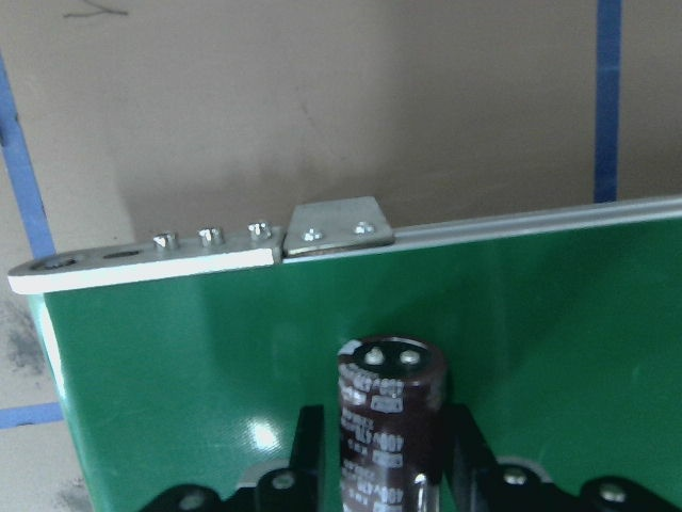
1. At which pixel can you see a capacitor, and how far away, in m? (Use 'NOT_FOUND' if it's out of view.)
[391, 417], 0.131 m
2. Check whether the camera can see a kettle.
No
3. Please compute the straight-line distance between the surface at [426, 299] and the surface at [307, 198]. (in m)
0.081
